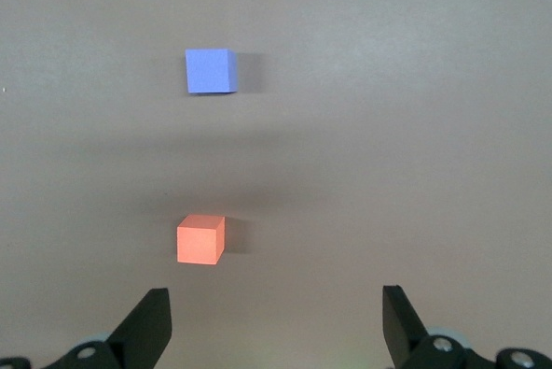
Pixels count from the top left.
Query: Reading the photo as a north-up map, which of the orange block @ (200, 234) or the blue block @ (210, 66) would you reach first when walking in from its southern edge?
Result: The orange block.
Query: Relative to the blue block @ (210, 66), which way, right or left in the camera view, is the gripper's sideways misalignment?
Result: Right.
